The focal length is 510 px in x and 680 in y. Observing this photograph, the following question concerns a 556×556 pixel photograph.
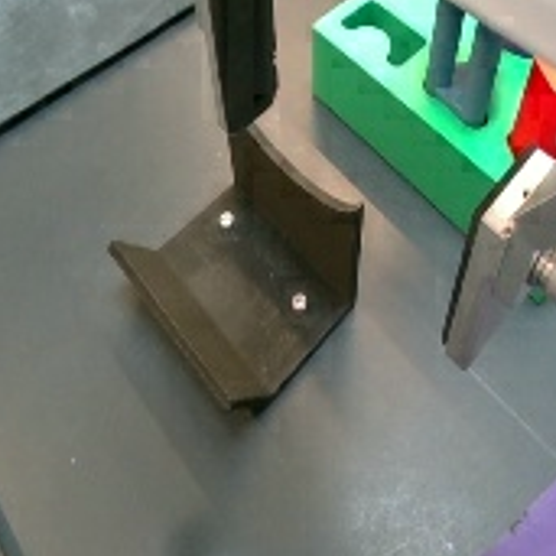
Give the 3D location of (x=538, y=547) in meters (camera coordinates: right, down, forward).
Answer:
(0.068, 0.053, 0.125)

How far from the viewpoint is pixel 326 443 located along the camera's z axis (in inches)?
11.77

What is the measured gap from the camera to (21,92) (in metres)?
0.442

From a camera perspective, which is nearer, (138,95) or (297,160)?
(297,160)

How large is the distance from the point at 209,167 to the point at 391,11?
17.4 centimetres

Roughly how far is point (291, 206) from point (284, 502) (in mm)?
140

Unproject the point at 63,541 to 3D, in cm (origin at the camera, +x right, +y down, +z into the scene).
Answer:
(-11.8, 10.9, 28.5)

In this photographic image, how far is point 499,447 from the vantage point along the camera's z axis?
289mm

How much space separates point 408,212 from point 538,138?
0.332 feet

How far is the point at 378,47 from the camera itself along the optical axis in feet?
1.265

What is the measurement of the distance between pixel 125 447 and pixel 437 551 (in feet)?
0.609

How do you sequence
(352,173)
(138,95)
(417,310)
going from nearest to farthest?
(417,310)
(352,173)
(138,95)

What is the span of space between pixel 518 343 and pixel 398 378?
8.4 centimetres

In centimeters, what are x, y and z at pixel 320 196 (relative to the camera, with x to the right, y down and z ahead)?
(2.6, -3.6, 30.6)

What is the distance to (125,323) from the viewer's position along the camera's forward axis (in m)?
0.348

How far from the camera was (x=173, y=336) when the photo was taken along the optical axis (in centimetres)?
29.9

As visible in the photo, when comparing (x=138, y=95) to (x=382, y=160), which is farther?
(x=138, y=95)

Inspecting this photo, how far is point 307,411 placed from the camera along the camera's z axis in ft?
1.015

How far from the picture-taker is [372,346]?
327mm

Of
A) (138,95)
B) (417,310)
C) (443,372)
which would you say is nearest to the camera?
(443,372)

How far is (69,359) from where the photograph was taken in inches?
13.30

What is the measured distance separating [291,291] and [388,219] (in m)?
0.089

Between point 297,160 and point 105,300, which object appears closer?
point 297,160
